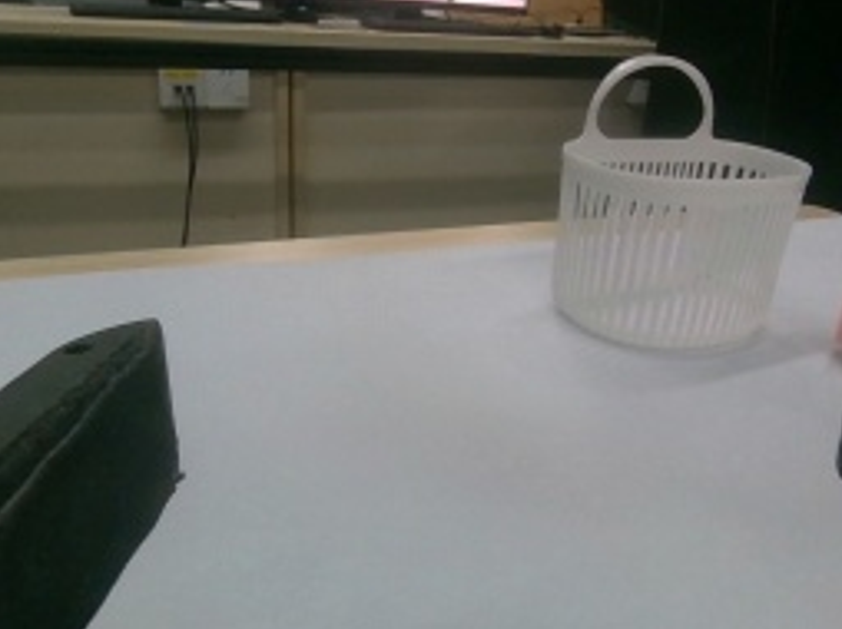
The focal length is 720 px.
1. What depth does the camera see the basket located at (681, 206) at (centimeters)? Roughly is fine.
34 centimeters
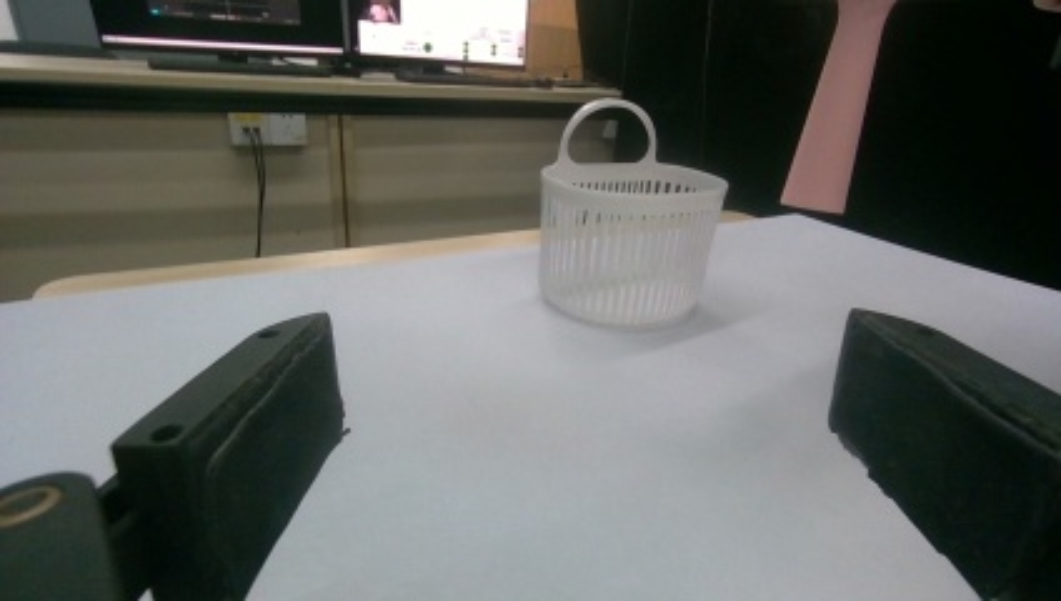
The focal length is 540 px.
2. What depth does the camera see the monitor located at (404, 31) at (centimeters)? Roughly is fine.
168 centimeters
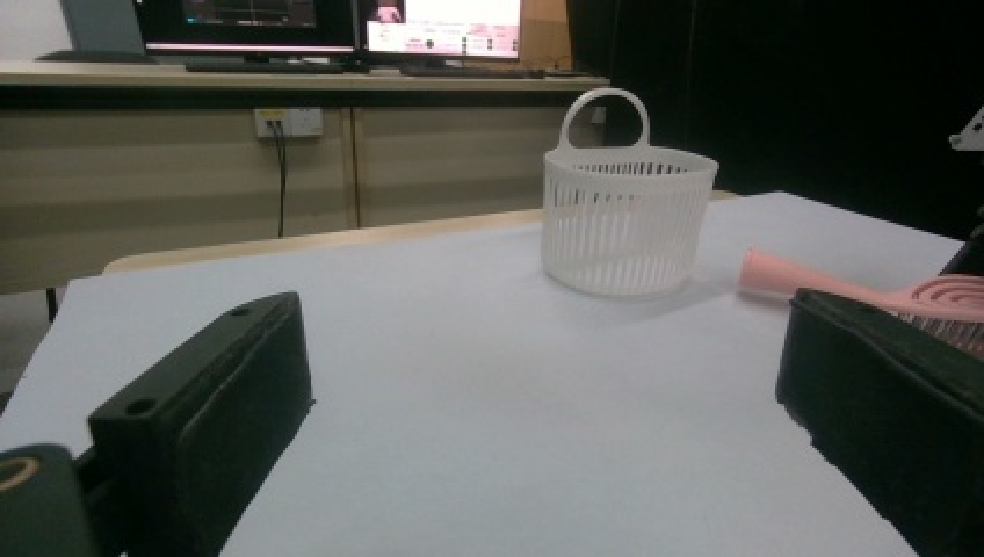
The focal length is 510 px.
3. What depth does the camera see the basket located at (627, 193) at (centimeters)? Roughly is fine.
33 centimeters
